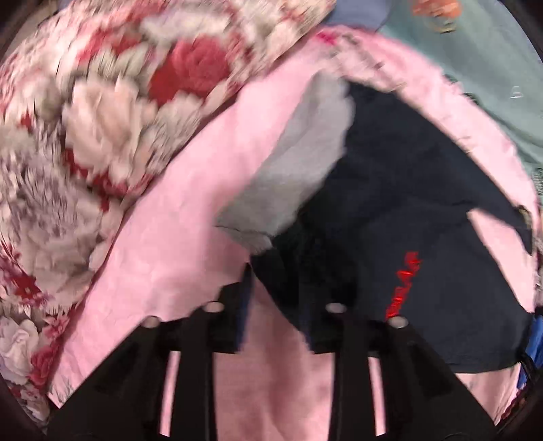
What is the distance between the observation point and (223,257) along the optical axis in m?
0.14

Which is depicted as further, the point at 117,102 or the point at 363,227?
the point at 363,227

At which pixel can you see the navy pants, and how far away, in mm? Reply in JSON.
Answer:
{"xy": [407, 210], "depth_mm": 150}

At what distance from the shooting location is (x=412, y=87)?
0.25 m

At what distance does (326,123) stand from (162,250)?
0.16m

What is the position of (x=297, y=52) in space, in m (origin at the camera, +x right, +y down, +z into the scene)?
(0.041, -0.259, 0.252)

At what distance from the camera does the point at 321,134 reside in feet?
0.49

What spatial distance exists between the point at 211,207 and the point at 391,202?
0.14m

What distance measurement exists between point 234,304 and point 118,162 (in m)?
0.11

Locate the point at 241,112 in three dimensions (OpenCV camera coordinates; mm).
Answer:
(-28, -98, 179)

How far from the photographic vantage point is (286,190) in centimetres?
13.2

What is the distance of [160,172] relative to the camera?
14.8 cm

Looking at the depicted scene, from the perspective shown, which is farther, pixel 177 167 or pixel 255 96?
pixel 255 96

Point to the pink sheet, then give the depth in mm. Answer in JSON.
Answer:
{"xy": [163, 251], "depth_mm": 132}

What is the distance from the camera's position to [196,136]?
0.558 feet

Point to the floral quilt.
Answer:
(68, 142)

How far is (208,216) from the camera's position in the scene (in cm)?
14.6

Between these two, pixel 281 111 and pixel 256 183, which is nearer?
pixel 256 183

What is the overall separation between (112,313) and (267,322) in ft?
0.37

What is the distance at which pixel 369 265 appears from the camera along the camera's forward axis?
136mm
